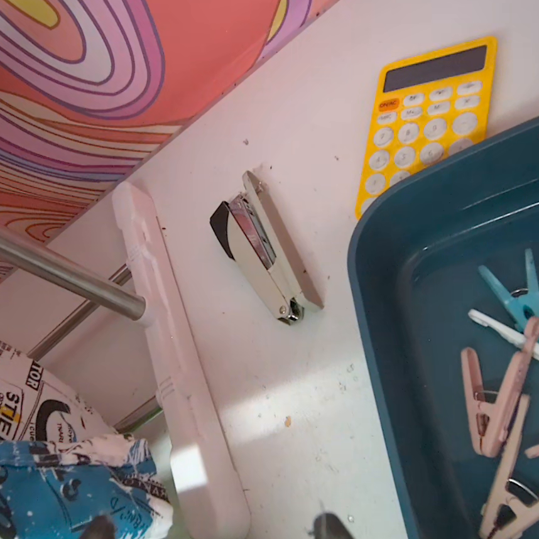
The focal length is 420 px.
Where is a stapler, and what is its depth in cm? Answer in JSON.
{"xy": [253, 238], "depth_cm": 39.5}
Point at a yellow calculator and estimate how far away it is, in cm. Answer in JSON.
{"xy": [433, 88], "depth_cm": 34.0}
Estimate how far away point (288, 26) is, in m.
0.508
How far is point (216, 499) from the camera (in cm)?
31.5
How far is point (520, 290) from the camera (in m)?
0.265
